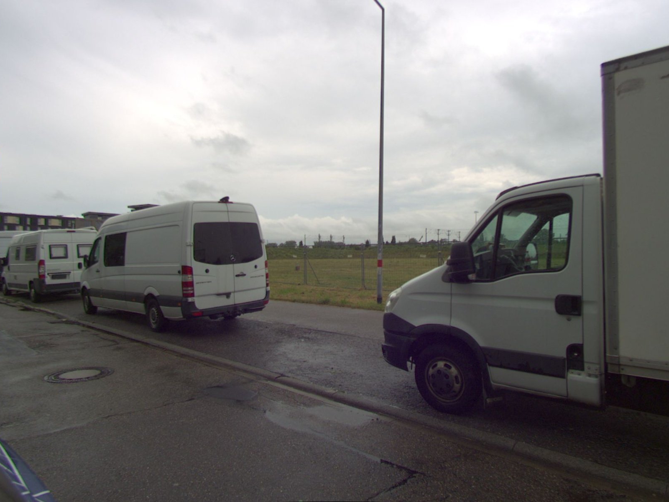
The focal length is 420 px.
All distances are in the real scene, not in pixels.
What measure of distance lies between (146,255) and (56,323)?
3.94m

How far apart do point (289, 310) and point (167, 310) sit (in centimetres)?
377

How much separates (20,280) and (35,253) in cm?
217

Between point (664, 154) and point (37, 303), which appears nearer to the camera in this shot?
point (664, 154)

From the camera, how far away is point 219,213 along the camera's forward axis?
8.18m

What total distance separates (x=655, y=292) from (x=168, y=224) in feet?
25.2

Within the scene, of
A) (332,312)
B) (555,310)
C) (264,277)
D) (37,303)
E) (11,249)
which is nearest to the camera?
(555,310)

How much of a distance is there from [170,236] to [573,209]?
275 inches

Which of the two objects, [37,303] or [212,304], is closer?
[212,304]

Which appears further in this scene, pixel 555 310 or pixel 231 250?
pixel 231 250

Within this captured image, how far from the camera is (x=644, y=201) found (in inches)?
114

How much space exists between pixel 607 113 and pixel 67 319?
12356 mm

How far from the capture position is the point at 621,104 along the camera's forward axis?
2989 mm

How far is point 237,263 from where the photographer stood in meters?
8.38

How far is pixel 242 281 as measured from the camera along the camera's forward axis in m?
8.41

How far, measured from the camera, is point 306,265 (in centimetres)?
1951

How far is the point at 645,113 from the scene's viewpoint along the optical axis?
114 inches

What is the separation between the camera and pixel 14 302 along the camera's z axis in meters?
14.9

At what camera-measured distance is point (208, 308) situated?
7877 mm

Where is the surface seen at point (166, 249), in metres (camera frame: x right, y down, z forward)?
(-3.30, -0.04, 8.20)

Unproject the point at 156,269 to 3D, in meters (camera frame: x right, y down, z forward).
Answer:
(-3.59, 0.36, 8.40)

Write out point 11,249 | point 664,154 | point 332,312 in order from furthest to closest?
point 11,249, point 332,312, point 664,154

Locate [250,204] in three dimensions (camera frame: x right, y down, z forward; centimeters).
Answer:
(-178, -95, 882)
